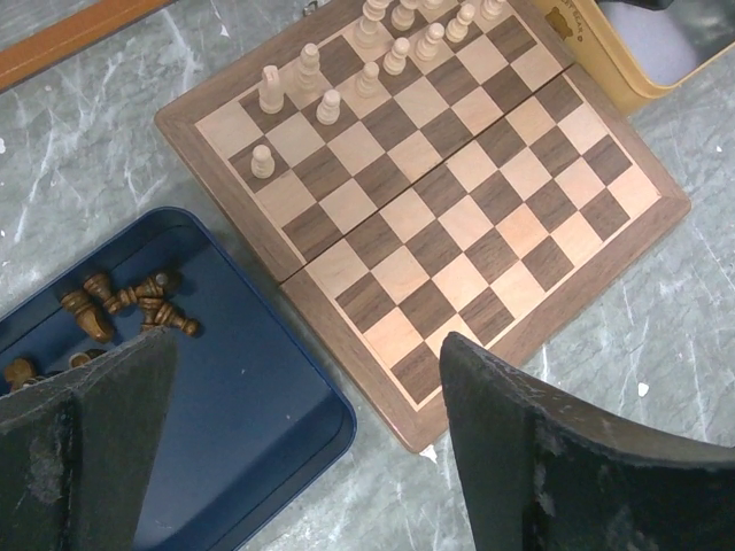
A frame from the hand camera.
- Identify whichever of the surface at (551, 501) and the surface at (623, 277) lies farther from the camera. Return JSON.
- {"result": "surface at (623, 277)"}
- Give me the range from the camera to the surface at (95, 313). Answer in inches. Return JSON.
- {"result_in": 12.0}
- Next, the distance between the surface at (95, 313) and the surface at (623, 277). Answer in inches. Return JSON.
- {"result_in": 15.3}
- From this vantage point, how far off is the surface at (70, 225) in inches? Return JSON.
- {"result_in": 12.7}
- In three-dimensional space, how far apart are the surface at (524, 207) and the surface at (551, 501) in inches? Return JSON.
- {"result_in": 12.4}
- Guess how far the surface at (426, 153) is from the lens. Answer in inches. Return JSON.
- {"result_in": 14.1}
- What depth would a depth sensor at the camera report for the surface at (534, 301) in inches? Return JSON.
- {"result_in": 14.2}
